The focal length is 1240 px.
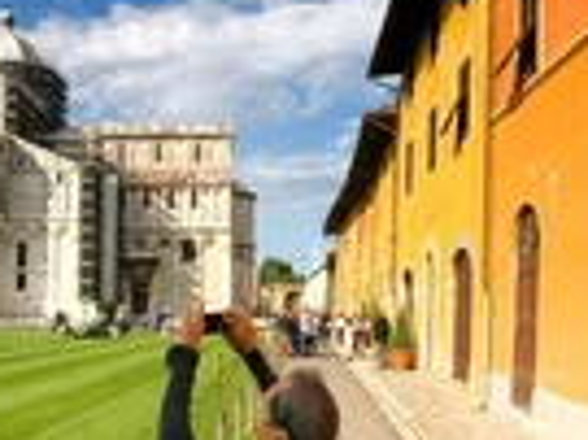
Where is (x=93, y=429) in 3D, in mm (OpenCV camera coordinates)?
(-2309, 2425, 14734)

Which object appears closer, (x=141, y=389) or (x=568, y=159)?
(x=568, y=159)

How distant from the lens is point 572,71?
43.1 feet

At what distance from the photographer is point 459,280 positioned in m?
20.8

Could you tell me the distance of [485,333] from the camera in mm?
17534

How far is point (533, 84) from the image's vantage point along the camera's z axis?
1514 centimetres

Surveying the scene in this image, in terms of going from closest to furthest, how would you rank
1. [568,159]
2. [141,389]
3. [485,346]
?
[568,159] < [485,346] < [141,389]

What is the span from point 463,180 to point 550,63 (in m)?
5.77

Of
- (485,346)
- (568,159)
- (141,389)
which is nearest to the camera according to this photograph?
(568,159)

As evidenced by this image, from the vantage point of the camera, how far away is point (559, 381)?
13322 mm

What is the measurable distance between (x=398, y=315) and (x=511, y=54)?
13.1m

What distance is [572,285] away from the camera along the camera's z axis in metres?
12.9

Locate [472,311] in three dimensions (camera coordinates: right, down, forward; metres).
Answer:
(2.70, 1.35, 18.48)

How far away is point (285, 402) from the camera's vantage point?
9.85 feet

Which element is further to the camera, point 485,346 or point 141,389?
point 141,389

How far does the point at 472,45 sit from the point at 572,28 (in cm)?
610

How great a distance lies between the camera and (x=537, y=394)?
1432cm

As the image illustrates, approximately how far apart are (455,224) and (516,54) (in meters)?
5.24

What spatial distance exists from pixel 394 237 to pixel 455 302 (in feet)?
37.1

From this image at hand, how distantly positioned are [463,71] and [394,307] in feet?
41.3

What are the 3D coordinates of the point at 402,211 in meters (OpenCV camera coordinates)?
(2.77, -0.24, 30.78)

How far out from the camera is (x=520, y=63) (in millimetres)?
16092
